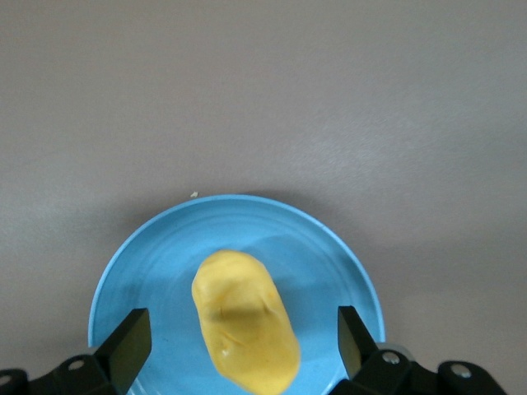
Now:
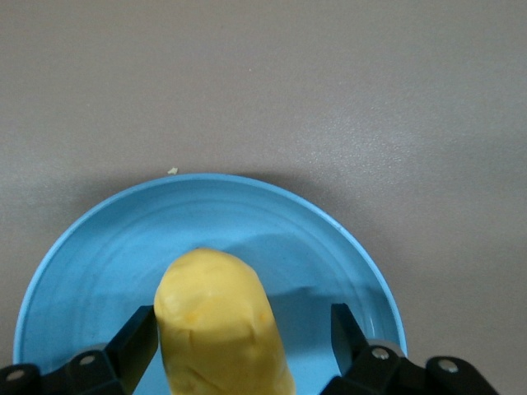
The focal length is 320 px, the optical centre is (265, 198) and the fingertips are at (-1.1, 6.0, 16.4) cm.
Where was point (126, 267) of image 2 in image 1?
[164, 270]
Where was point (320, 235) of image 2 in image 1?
[310, 234]
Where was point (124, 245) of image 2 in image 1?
[162, 254]
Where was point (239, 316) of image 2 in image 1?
[254, 296]
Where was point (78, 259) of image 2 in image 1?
[128, 268]
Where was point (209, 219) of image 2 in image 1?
[225, 228]
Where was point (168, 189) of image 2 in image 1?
[192, 209]
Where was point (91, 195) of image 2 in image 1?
[133, 217]
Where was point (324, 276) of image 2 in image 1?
[316, 265]
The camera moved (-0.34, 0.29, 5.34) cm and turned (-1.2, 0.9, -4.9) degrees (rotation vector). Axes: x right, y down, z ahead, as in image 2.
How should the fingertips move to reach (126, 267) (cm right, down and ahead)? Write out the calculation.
In image 1: (164, 270)
Lens distortion: small
Corrected for the turn = (164, 270) rotated by (1.2, -0.9, 4.9) degrees = (153, 254)
Parallax in x = 153 - 126 = 27 px
Pixels from centre = 153 - 265 = -112 px
Depth = (focal length * move right - pixels from centre * move ahead) / parallax = (320 * (-0.34) - (-112) * 5.34) / 27 = (-108.8 - (-598.08)) / 27 = 489.28 / 27 = 18.1 cm
Right of the camera = (x - centre x) * depth / focal length = (126 - 265) * 18.1 / 320 = -7.9 cm
Down from the camera = (y - centre y) * depth / focal length = (267 - 198) * 18.1 / 320 = 3.9 cm
From the fingertips = (right, down, depth) - fingertips = (-7.9, 3.9, 18.1) - (-1.1, 6.0, 16.4) = (-6.8, -2.1, 1.7) cm
Between the fingers? no
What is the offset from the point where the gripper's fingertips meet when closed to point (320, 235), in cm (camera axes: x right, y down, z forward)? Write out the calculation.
In image 1: (310, 234)
Lens distortion: small
Corrected for the turn = (310, 234) rotated by (1.2, -0.9, 4.9) degrees = (302, 231)
Parallax in x = 302 - 320 = -18 px
Pixels from centre = 302 - 265 = 37 px
Depth = (focal length * move right - pixels from centre * move ahead) / parallax = (320 * (-0.34) - 37 * 5.34) / (-18) = (-108.8 - 197.58) / (-18) = -306.38 / (-18) = 17.0 cm
Right of the camera = (x - centre x) * depth / focal length = (320 - 265) * 17.0 / 320 = 2.9 cm
Down from the camera = (y - centre y) * depth / focal length = (235 - 198) * 17.0 / 320 = 2.0 cm
From the fingertips = (right, down, depth) - fingertips = (2.9, 2.0, 17.0) - (-1.1, 6.0, 16.4) = (4.0, -4.0, 0.6) cm
Between the fingers? no
